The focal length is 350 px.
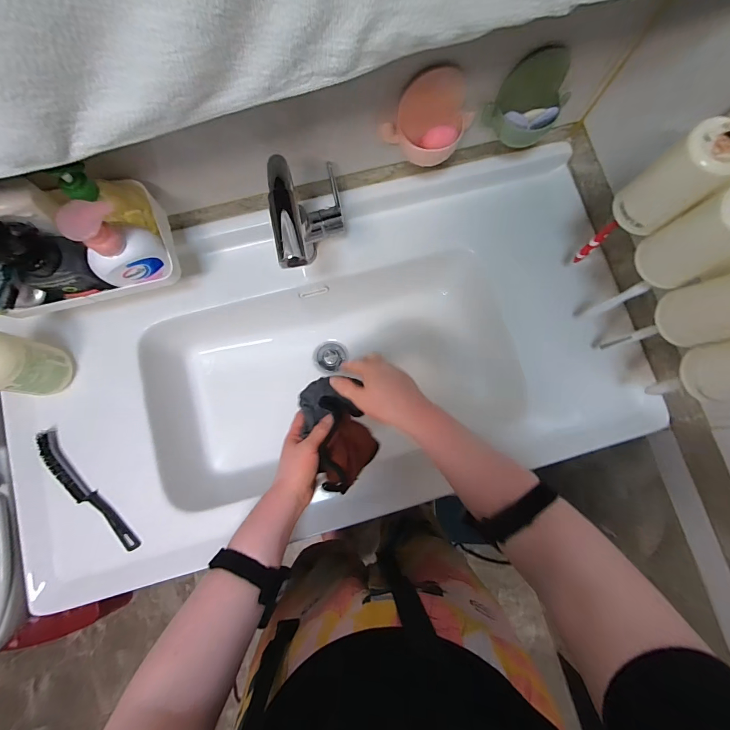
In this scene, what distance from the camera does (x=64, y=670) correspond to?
1.259 meters

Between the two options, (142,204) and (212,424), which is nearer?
(142,204)

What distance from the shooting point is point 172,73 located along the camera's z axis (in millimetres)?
254

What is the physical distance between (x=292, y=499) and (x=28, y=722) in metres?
1.759

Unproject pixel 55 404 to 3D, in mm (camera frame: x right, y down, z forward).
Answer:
(-499, 66, 568)

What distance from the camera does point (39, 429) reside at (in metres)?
0.554

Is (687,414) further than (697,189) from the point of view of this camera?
Yes

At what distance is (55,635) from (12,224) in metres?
1.495

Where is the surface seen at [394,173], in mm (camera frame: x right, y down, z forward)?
(50, -319, 614)

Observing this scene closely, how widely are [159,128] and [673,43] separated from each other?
0.607m

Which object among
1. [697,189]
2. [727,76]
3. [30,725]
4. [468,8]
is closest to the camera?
[468,8]

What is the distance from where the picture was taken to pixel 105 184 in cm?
45.9

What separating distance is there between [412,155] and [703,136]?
0.318 metres

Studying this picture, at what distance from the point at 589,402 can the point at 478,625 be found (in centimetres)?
40.6

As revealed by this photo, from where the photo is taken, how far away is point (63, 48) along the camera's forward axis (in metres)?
0.235

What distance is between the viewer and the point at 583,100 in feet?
1.956

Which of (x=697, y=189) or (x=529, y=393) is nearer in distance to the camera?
(x=697, y=189)

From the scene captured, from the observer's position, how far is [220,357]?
0.691 metres

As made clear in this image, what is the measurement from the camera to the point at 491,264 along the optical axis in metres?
0.646

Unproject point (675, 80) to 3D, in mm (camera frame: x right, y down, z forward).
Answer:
(394, -359, 468)

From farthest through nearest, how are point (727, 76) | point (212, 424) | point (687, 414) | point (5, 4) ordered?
point (212, 424)
point (687, 414)
point (727, 76)
point (5, 4)

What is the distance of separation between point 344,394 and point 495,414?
34.9 centimetres

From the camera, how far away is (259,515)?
16.19 inches
